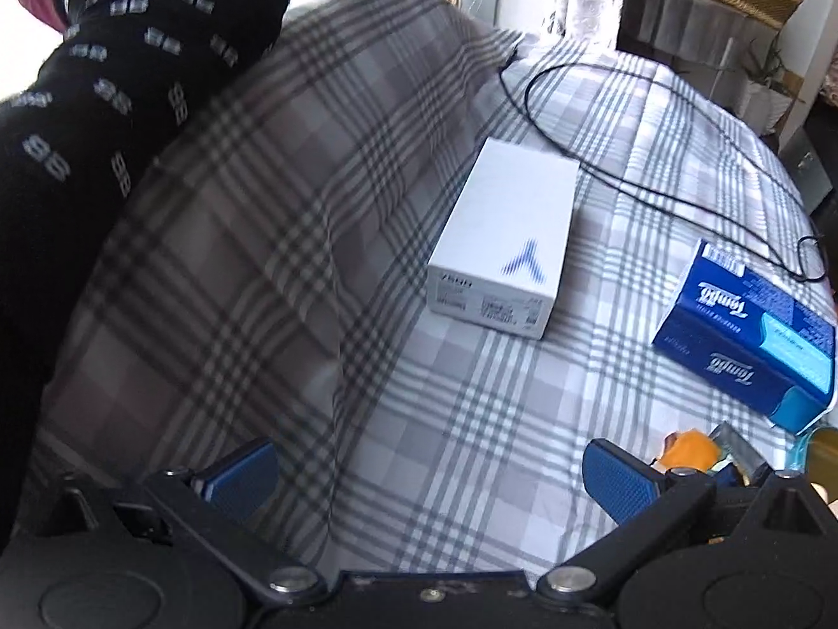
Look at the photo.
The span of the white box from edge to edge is 91 millimetres.
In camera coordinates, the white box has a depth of 334 millimetres.
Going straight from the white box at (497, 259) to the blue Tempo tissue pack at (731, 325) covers 181 millimetres.
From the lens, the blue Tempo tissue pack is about 298 millimetres away.
